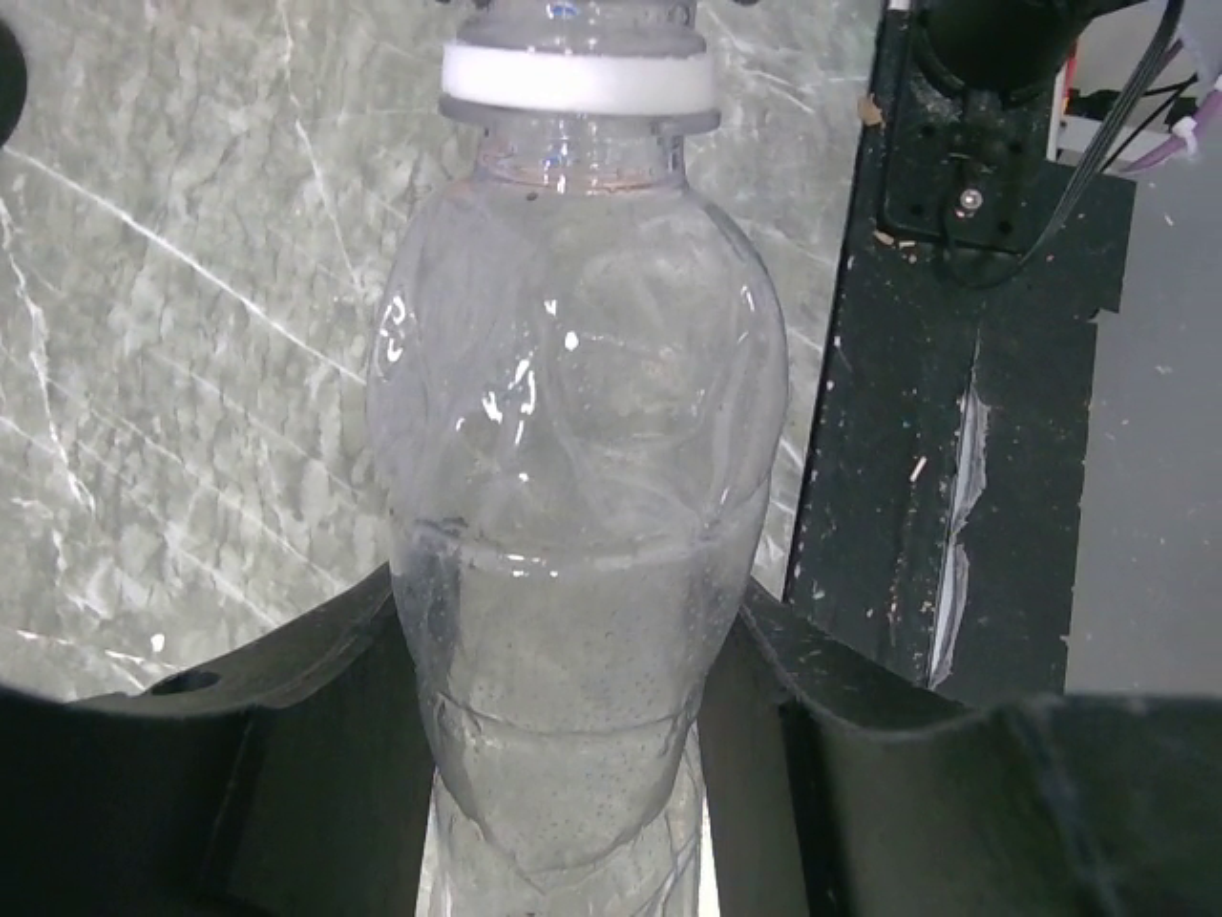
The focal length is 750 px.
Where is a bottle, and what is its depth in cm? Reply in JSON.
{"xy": [579, 390], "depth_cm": 7.8}
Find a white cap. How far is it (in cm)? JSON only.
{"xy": [503, 77], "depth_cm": 7.7}
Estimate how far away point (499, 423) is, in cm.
7.9
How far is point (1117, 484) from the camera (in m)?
0.318
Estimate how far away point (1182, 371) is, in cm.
32.7
